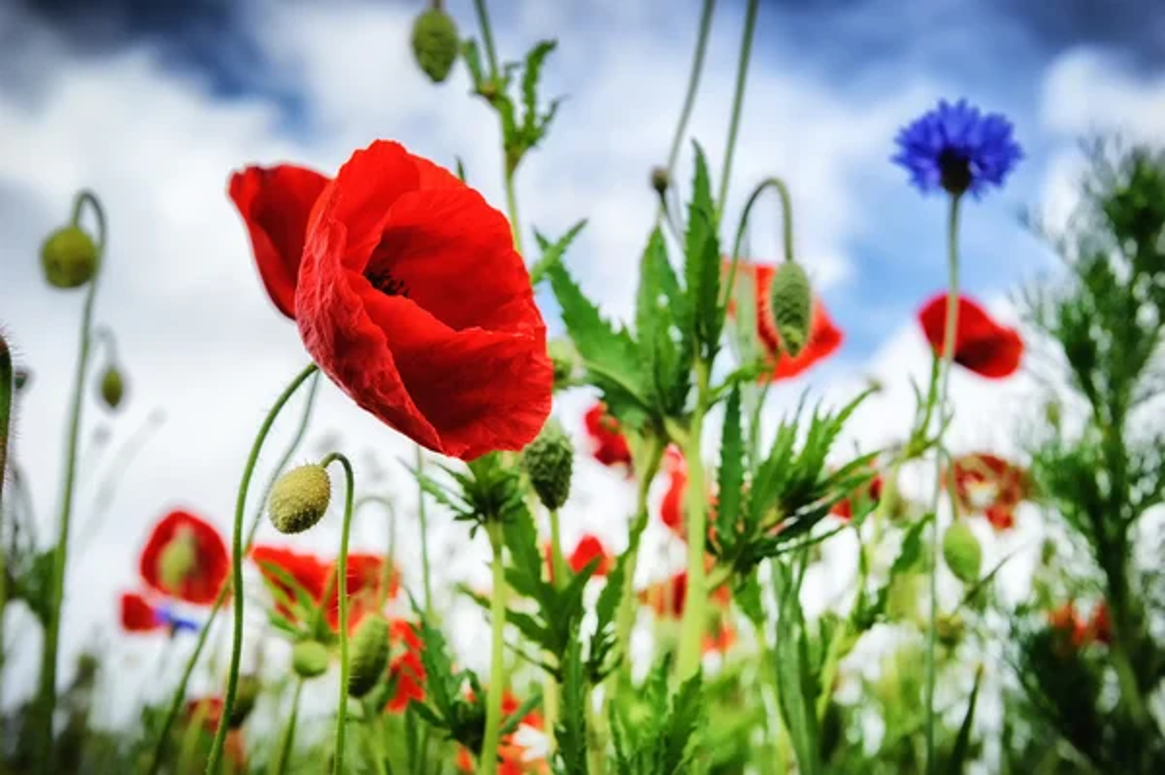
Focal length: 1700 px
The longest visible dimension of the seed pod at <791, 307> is 0.9 inches.
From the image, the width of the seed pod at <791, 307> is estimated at 0.4 inches.
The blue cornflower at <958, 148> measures 1.4 inches across.
